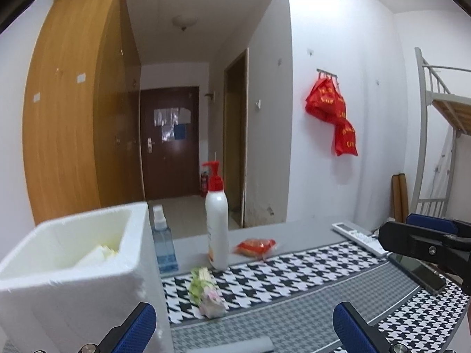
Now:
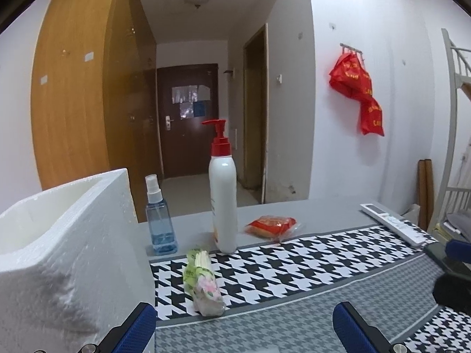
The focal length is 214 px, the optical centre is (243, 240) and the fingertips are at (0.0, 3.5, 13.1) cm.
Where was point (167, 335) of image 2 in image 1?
[181, 333]
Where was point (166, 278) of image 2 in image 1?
[173, 291]
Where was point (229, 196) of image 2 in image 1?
[223, 224]
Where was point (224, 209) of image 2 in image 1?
[219, 234]
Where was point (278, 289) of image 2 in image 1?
[264, 295]
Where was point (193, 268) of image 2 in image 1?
[198, 281]
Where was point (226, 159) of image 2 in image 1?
[220, 193]
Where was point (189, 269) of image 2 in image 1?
[194, 282]
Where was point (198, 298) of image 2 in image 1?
[204, 304]
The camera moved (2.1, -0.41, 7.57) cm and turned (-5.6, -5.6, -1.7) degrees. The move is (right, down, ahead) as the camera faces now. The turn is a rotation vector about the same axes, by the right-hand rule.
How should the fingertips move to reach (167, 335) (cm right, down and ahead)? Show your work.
In image 1: (181, 333)
Lens distortion: large, but it has little effect on this depth
Corrected for the turn = (181, 333) rotated by (5.6, 5.6, 1.7) degrees = (203, 306)
Disparity in x = 203 - 167 = 36 px
Pixels from centre = 203 - 243 = -40 px
Depth = (focal length · move right - pixels from centre · move ahead) / disparity = (214 · 2.1 - (-40) · 7.57) / 36 = (449.4 - (-302.8)) / 36 = 752.2 / 36 = 20.9 cm
Right of the camera ≈ -8.3 cm
Down from the camera ≈ 10.5 cm
Offset = (right, down, depth) - fingertips = (-8.3, 10.5, 20.9) - (0.0, 3.5, 13.1) = (-8.3, 7.0, 7.8) cm
Between the fingers? no
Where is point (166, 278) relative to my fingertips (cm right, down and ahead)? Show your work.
In image 1: (173, 291)
Lens distortion: small
Corrected for the turn = (173, 291) rotated by (5.6, 5.6, 1.7) degrees = (195, 267)
Disparity in x = 195 - 166 = 29 px
Pixels from centre = 195 - 243 = -48 px
Depth = (focal length · move right - pixels from centre · move ahead) / disparity = (214 · 2.1 - (-48) · 7.57) / 29 = (449.4 - (-363.36)) / 29 = 812.76 / 29 = 28.0 cm
Right of the camera ≈ -10.7 cm
Down from the camera ≈ 5.3 cm
Offset = (right, down, depth) - fingertips = (-10.7, 5.3, 28.0) - (0.0, 3.5, 13.1) = (-10.7, 1.8, 14.9) cm
Between the fingers? no
